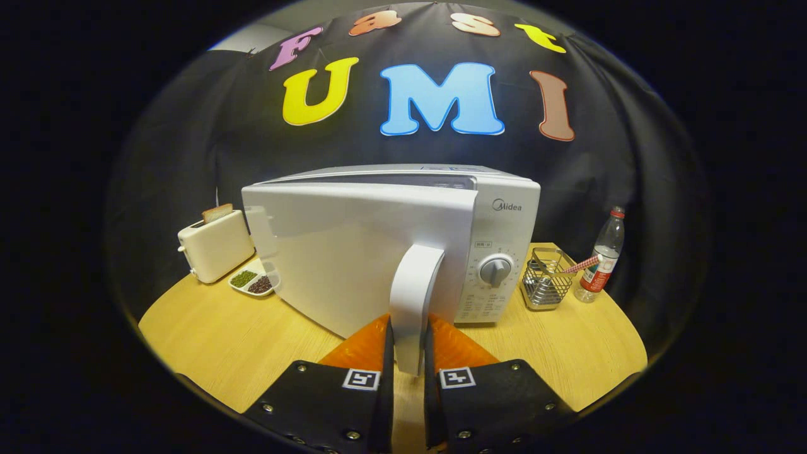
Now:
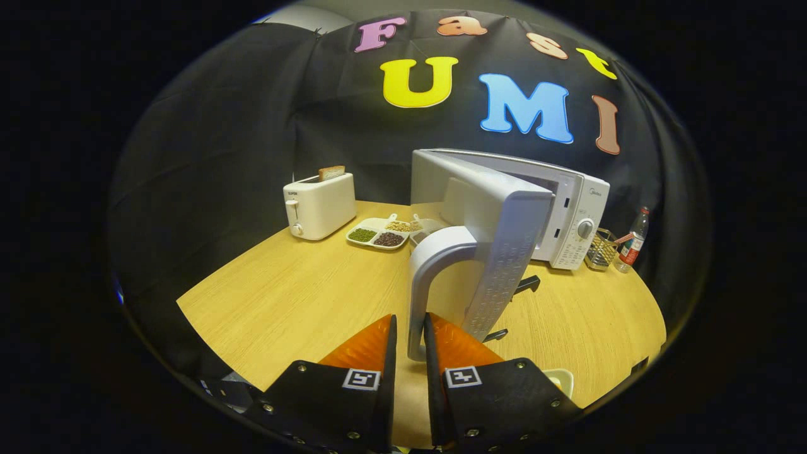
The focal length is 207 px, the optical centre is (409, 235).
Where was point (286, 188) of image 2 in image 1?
[179, 234]
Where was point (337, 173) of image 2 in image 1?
[223, 213]
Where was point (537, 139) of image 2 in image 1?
[454, 135]
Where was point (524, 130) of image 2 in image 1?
[435, 126]
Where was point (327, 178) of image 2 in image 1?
[210, 221]
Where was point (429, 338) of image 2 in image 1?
on the gripper
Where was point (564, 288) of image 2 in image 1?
hidden
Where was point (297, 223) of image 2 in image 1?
[192, 267]
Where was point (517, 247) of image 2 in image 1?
moved
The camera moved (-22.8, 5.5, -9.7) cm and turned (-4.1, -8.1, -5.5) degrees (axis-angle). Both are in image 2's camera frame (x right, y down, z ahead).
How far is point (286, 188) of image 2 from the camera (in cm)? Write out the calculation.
Match in image 1: (179, 234)
Lens distortion: too large to triangulate
Depth: about 42.0 cm
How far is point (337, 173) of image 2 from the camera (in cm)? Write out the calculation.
Match in image 1: (223, 213)
Lens distortion: too large to triangulate
Depth: about 52.4 cm
